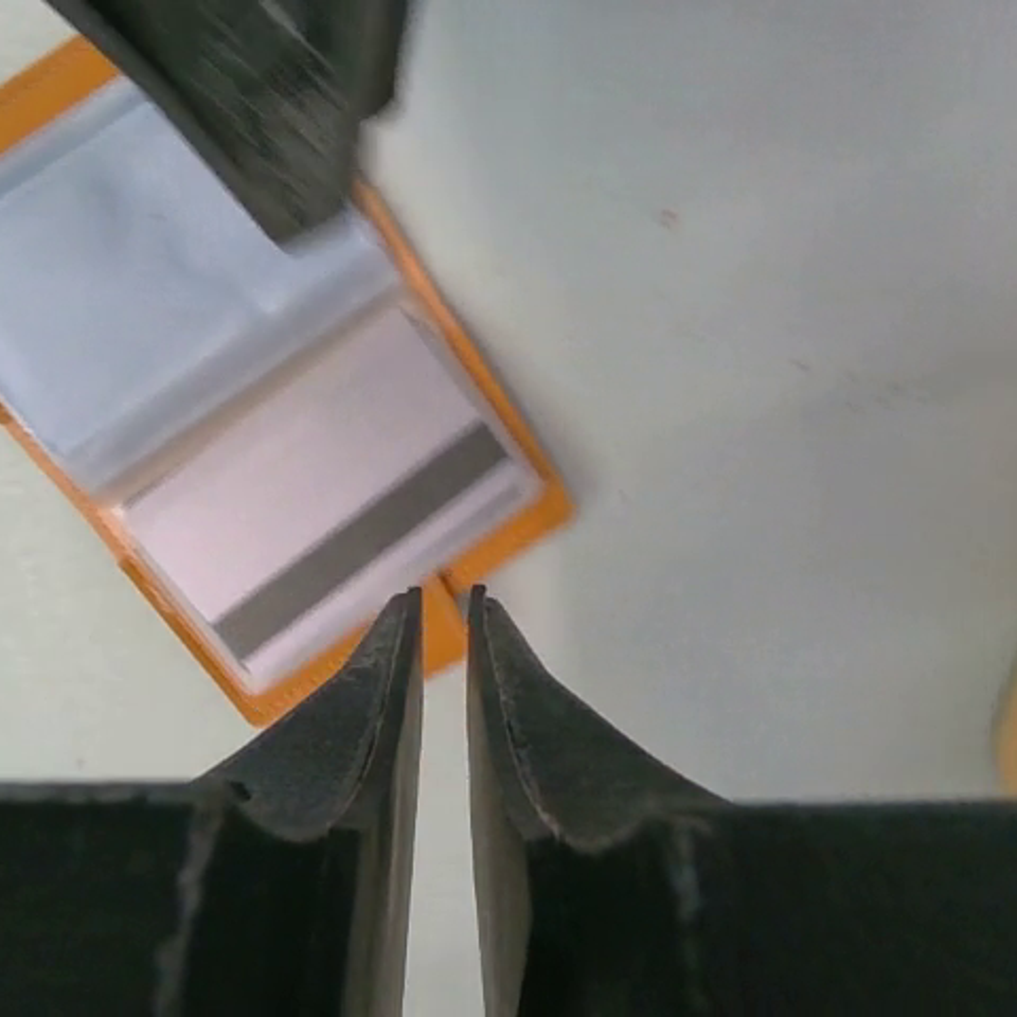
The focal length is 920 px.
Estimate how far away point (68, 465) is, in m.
0.22
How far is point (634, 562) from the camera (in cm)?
25.9
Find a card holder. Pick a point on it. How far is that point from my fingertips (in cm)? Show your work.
Where the fingertips would meet: at (442, 613), depth ≈ 14.9 cm
Card holder: at (236, 380), depth ≈ 21.9 cm
Forward = object depth - fingertip depth = 21.9 - 14.9 = 7.0 cm
Right of the fingertips ≈ -5.0 cm
Down from the fingertips ≈ -4.8 cm
Distance = √(forward² + right² + down²) = √(7.0² + (-5.0)² + (-4.8)²) = 9.9 cm
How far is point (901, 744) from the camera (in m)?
0.29
